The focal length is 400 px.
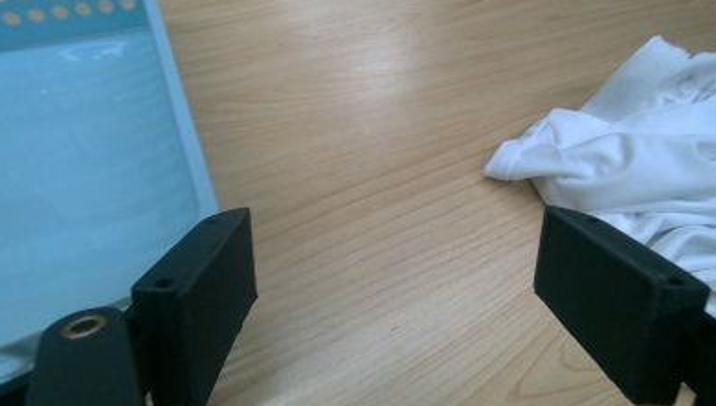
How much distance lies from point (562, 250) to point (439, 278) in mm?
117

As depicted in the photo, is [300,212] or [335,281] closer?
[335,281]

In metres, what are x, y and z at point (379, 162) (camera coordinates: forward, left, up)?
(0.247, -0.013, 0.025)

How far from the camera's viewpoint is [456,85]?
297 millimetres

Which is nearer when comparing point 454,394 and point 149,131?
point 454,394

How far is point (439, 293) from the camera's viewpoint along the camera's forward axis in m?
0.20

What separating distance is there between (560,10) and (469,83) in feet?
0.53

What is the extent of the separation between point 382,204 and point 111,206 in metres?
0.15

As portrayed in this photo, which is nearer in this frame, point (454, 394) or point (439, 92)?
point (454, 394)

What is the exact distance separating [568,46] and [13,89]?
0.42 m

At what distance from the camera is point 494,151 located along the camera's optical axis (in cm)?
25.9

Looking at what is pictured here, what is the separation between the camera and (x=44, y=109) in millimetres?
254

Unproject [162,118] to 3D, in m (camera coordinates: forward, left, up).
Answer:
(0.257, 0.127, 0.055)

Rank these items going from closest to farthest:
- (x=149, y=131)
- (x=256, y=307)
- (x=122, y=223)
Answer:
(x=256, y=307) → (x=122, y=223) → (x=149, y=131)

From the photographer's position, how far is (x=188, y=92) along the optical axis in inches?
10.85

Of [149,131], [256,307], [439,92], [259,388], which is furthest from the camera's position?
[439,92]

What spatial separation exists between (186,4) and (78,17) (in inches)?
3.45

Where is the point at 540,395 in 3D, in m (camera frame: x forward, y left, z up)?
(0.173, -0.080, -0.085)

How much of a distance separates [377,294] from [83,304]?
0.14m

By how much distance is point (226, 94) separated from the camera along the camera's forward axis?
10.91 inches

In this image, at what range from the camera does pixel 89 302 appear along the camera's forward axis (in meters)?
0.18

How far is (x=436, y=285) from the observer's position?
0.20 meters

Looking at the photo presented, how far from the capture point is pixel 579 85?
30.8cm
